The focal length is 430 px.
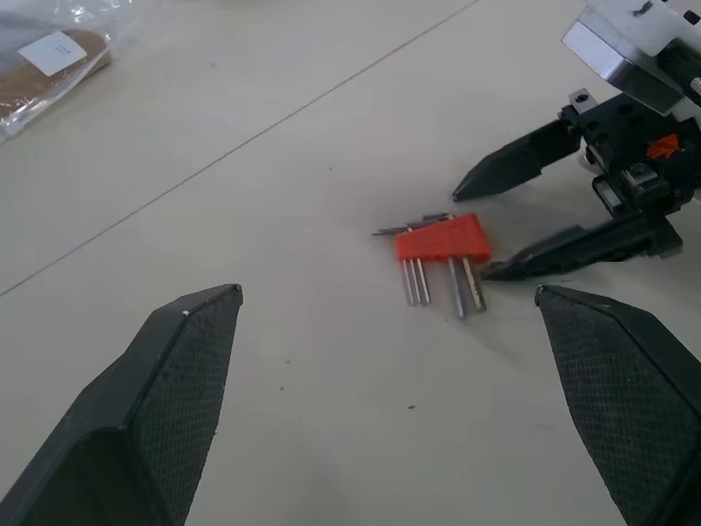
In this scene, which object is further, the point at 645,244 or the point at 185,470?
the point at 645,244

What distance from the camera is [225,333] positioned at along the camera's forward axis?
9.0 centimetres

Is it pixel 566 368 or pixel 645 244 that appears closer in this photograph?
pixel 566 368

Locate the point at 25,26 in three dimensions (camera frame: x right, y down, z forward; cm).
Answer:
(-29.2, -21.3, 37.7)

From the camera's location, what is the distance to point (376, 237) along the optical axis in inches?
9.85

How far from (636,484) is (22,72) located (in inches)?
18.67

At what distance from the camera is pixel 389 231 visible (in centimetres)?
24.8

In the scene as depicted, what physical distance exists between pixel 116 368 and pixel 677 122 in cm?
22.6

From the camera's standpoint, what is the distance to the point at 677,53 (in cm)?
14.5

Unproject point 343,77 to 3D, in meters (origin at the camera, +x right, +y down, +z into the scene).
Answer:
(-0.008, -0.161, 0.366)

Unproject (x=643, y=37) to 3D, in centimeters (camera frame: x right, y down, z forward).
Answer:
(10.2, -8.0, 14.9)

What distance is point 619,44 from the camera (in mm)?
155

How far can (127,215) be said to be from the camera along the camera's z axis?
0.921 feet

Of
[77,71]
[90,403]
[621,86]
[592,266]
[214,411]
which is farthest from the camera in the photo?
[77,71]

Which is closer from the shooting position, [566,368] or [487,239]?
[566,368]

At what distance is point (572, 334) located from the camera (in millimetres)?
88

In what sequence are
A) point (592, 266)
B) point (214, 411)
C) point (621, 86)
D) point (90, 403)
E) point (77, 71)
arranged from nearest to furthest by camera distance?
1. point (90, 403)
2. point (214, 411)
3. point (621, 86)
4. point (592, 266)
5. point (77, 71)

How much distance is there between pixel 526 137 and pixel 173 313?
0.221 m

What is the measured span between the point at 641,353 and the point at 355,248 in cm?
18.6

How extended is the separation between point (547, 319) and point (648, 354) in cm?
3.5

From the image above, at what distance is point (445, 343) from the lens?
0.204 m

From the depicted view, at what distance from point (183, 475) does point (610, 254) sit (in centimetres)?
20.4

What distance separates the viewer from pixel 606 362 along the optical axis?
0.076m
